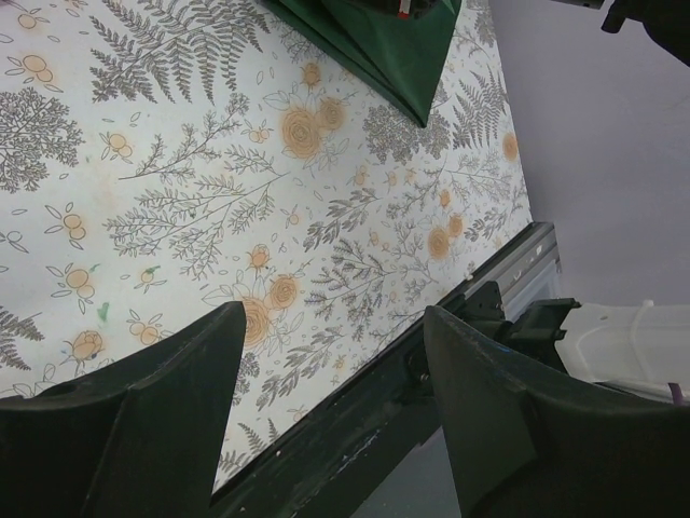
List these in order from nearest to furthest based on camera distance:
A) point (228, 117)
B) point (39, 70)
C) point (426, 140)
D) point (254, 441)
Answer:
point (39, 70) < point (228, 117) < point (254, 441) < point (426, 140)

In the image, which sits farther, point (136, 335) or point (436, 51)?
point (436, 51)

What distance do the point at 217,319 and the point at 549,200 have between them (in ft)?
2.22

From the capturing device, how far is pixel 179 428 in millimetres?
91

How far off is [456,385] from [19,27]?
310mm

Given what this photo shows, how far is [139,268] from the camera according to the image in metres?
0.29

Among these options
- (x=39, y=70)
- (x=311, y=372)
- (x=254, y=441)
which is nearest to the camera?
(x=39, y=70)

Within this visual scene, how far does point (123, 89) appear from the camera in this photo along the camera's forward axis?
11.18 inches

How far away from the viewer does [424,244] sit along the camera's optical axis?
48.9cm

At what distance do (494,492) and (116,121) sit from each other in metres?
0.30

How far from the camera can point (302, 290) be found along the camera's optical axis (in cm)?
38.3

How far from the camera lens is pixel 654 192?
56.7cm

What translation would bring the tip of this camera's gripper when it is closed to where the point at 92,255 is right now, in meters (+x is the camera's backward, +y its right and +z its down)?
(-0.126, -0.159, -0.023)

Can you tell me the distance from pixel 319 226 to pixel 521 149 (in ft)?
1.43

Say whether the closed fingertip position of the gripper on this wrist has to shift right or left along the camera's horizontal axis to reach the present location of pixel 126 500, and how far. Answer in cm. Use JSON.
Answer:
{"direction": "left", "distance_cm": 3.5}

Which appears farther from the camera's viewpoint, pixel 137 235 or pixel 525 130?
pixel 525 130

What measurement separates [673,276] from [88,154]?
28.53 inches

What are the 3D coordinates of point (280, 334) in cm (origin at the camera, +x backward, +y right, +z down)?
(-36.9, -4.9, 6.2)

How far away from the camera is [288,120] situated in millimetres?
368

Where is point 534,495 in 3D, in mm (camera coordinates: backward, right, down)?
(-70, 33, 39)

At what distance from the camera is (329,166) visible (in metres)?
0.40

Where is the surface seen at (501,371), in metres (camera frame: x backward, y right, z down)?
(-0.087, 0.034, 0.022)

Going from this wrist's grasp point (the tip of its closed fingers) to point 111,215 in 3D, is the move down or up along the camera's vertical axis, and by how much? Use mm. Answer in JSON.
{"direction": "up", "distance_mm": 50}

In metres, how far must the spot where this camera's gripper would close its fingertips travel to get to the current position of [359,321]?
0.28

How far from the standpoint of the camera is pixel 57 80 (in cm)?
26.0

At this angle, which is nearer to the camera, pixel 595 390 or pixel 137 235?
pixel 595 390

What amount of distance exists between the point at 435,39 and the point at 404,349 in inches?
14.07
